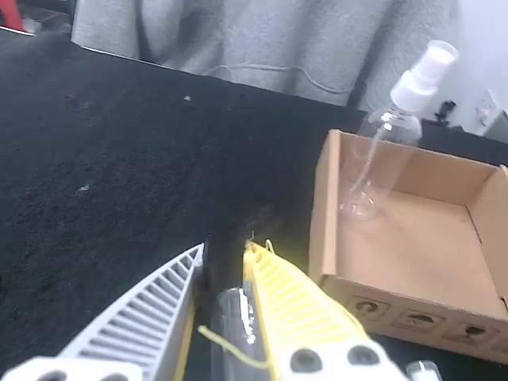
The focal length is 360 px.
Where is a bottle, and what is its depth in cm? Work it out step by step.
Location: (375, 163)
Edge pixels: (347, 214), (438, 40)
Size in pixels = √((438 − 347)² + (214 − 40)²) = 196 px
True size ≈ 14.5 cm
Depth = focal length × true size ÷ size in pixels = 360 × 14.5 ÷ 196 = 26.6 cm
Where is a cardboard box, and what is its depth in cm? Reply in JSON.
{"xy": [418, 270], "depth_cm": 27.7}
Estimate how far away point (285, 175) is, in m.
0.333
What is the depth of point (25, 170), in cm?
29.6
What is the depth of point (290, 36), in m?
0.525
